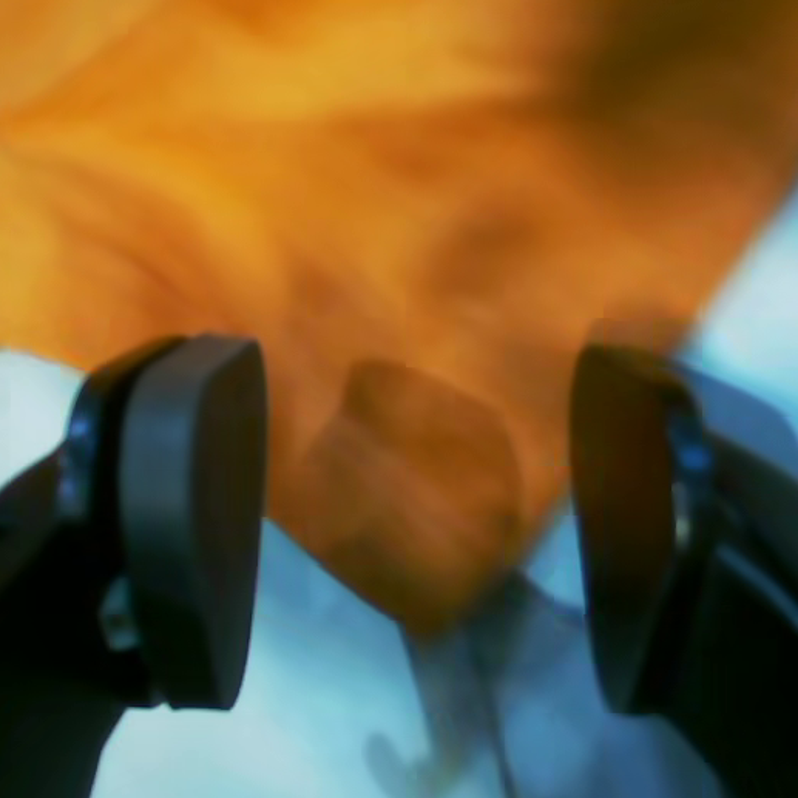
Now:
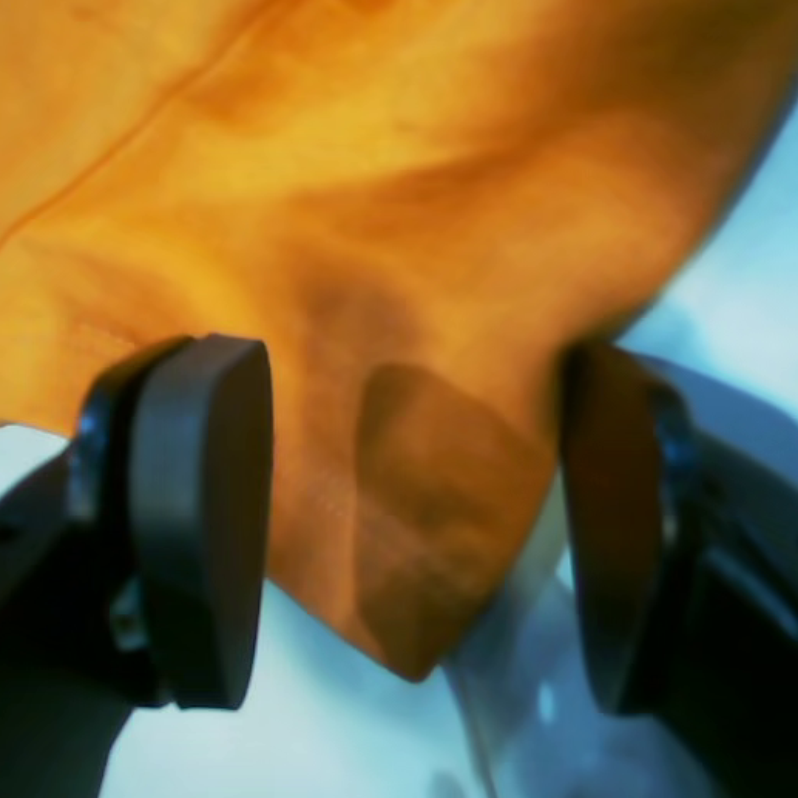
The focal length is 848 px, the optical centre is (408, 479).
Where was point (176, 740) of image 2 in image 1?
hidden
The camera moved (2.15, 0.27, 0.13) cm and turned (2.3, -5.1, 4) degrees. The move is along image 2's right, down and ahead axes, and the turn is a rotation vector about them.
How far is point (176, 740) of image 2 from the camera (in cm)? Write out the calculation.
In image 1: hidden, so can't triangulate
Estimated depth ≈ 19.2 cm
